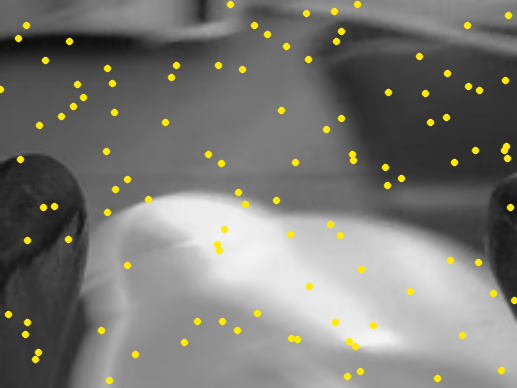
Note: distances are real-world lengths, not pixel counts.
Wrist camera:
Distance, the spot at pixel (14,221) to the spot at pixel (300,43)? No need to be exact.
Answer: 38 cm or so.
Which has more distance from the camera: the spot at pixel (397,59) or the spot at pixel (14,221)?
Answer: The spot at pixel (397,59), I'd say.
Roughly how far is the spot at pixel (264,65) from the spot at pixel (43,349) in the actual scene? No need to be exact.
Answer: 34 cm
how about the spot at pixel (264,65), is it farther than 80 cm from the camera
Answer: no
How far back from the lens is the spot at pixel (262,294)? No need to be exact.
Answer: The camera is 19 cm from the spot at pixel (262,294).
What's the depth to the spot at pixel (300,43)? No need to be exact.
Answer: 44 cm or so.
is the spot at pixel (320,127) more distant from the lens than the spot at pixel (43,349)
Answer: yes
